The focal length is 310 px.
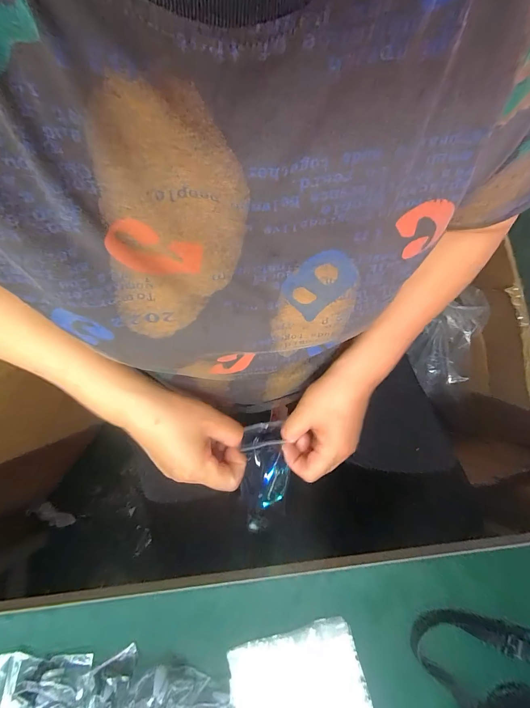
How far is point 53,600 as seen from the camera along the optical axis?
262 mm

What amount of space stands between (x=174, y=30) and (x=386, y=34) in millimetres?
77

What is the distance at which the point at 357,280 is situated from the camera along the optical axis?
0.681 feet

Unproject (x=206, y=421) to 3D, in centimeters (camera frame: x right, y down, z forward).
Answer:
(-5.6, 6.4, 29.7)

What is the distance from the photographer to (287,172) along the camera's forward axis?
0.470 ft

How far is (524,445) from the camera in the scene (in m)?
0.64

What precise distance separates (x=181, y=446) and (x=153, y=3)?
0.27 metres

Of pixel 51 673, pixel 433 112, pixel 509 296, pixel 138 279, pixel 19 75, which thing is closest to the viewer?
pixel 19 75

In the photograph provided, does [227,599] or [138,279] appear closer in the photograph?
[138,279]

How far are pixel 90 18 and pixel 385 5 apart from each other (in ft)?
0.33

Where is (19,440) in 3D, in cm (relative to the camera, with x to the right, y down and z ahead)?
(-51.5, 18.2, 65.3)

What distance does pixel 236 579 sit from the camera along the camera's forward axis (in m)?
0.27

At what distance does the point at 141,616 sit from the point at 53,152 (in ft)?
1.07

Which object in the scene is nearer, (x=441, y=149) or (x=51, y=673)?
(x=441, y=149)

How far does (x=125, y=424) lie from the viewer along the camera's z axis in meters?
0.29

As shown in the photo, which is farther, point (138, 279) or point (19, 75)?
point (138, 279)

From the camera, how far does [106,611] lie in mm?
259

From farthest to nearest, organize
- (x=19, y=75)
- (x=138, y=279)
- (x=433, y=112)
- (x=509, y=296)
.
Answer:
(x=509, y=296), (x=138, y=279), (x=433, y=112), (x=19, y=75)

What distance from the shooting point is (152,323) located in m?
0.20

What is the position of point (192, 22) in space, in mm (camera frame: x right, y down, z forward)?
(-24, -109, 102)

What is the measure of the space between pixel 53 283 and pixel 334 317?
0.571 ft

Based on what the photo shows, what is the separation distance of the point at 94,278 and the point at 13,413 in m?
0.60

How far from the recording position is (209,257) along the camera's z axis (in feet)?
0.57
